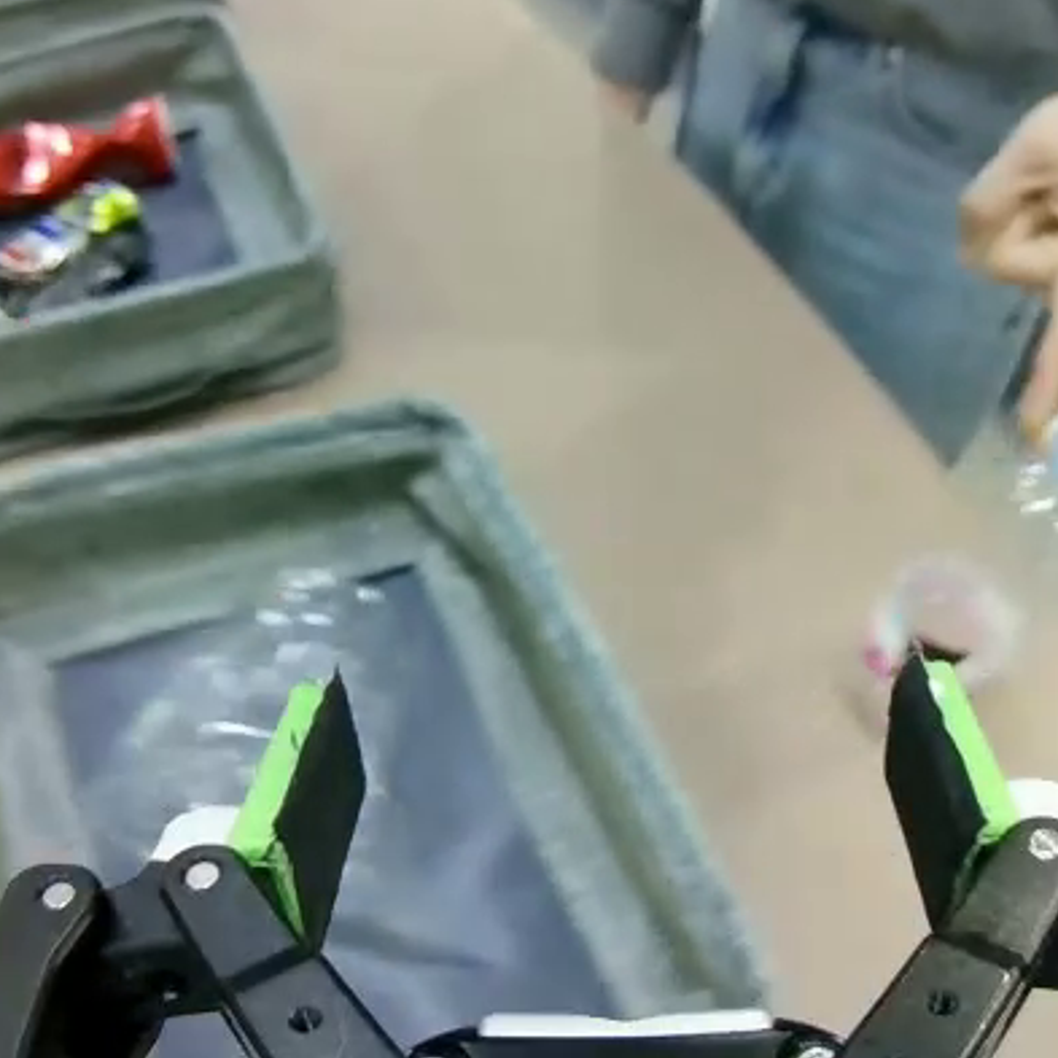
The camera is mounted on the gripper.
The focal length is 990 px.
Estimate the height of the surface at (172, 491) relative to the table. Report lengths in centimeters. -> 5.8
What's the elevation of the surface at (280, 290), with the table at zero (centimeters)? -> 6.0
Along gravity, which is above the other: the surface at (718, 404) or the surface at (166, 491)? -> surface at (166, 491)
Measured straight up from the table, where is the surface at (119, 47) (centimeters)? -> 6.8
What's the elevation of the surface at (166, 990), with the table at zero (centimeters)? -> 24.7
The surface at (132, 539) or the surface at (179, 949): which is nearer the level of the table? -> surface at (132, 539)
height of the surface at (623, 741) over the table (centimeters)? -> 6.6
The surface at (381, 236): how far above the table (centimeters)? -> 0.0
